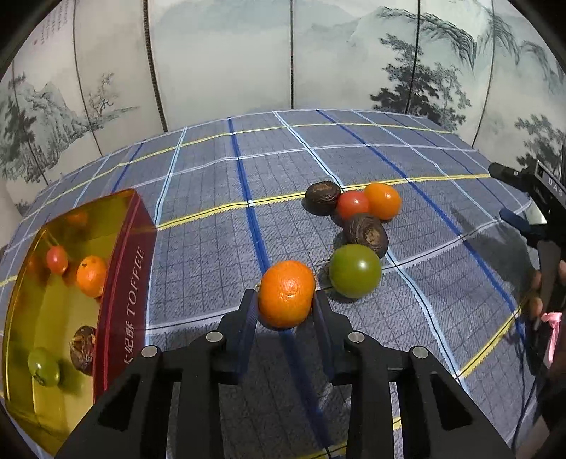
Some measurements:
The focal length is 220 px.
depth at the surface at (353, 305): 14.2 cm
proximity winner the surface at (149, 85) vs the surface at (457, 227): the surface at (457, 227)
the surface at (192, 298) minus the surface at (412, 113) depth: -55.9 cm
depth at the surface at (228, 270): 16.3 cm
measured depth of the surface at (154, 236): 18.6 cm
